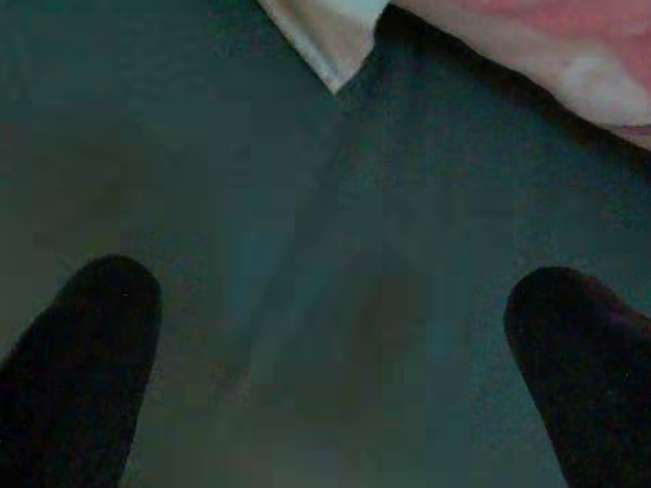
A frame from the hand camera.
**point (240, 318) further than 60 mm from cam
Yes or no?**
yes

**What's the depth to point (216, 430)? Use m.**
0.155 m

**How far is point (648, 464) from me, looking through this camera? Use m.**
0.065 m

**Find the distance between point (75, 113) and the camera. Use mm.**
132 mm

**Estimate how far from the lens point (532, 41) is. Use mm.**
146 mm

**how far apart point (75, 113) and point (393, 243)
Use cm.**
8.9 cm

